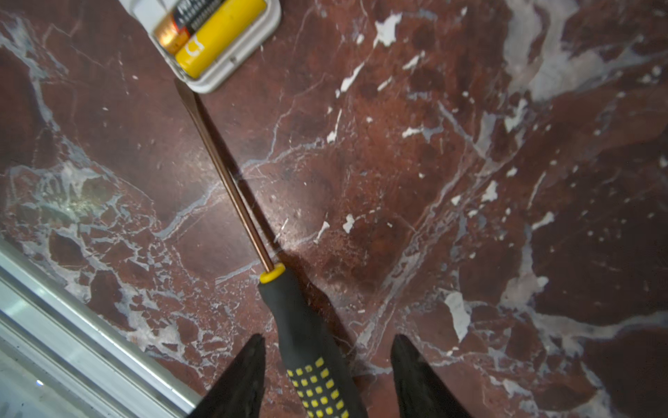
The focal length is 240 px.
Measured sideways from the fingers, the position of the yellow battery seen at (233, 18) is 36mm to the left.
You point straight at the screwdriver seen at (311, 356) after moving 5mm to the left and 22mm down.
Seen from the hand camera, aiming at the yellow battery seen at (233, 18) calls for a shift up.
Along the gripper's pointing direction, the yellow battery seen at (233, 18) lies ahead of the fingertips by 57mm.
